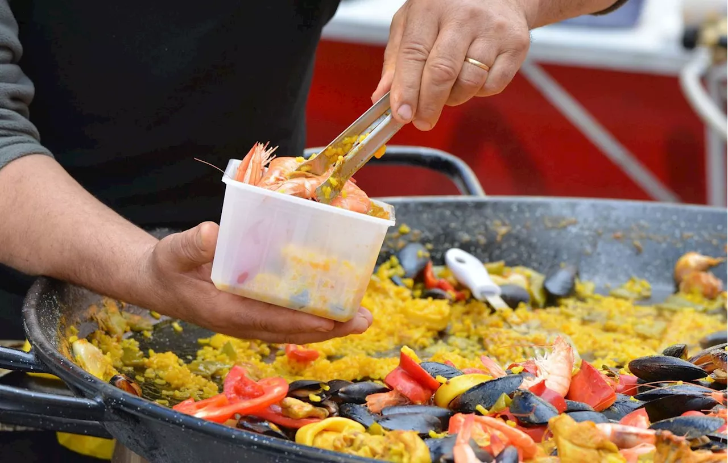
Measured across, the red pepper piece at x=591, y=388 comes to 3.8 cm.
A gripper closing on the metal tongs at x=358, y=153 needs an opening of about 3.2 cm.
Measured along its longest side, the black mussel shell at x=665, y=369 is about 6.5 cm.
